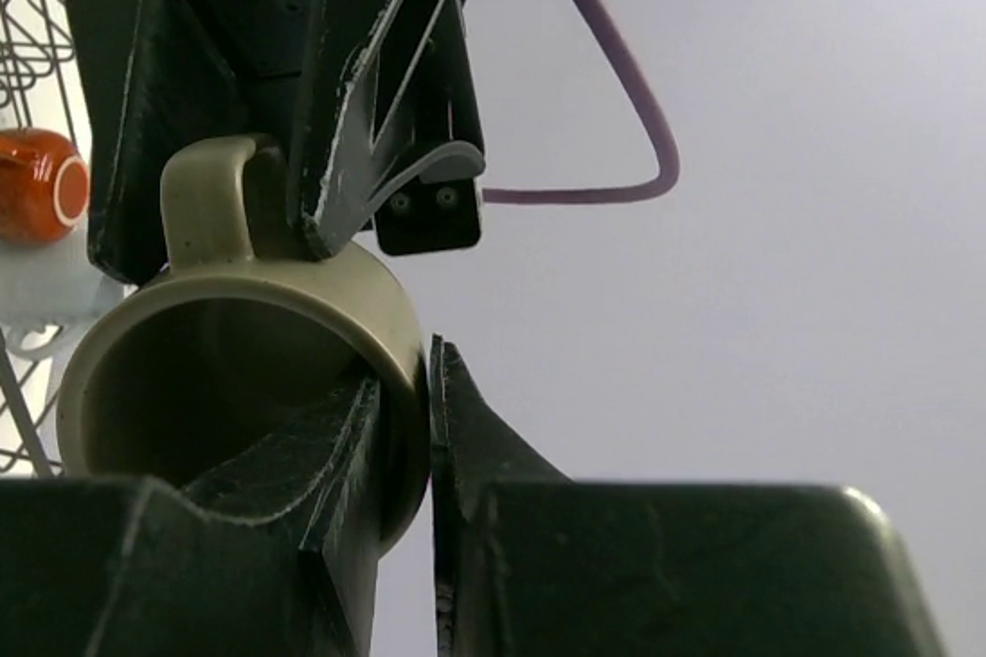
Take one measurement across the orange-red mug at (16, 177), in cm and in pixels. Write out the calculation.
Real span ≈ 7.6 cm
Edge pixels: (16, 130), (16, 242)
Span in pixels = 242 - 130 = 112 px
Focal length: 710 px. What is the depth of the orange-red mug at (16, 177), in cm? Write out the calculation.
Depth = focal length × real span / span in pixels = 710 × 7.6 / 112 = 48.2 cm
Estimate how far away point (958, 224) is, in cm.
68.1
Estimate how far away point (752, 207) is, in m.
0.686
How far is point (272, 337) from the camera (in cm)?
15.4
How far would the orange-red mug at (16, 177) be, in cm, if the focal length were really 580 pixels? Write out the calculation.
Depth = focal length × real span / span in pixels = 580 × 7.6 / 112 = 39.4 cm
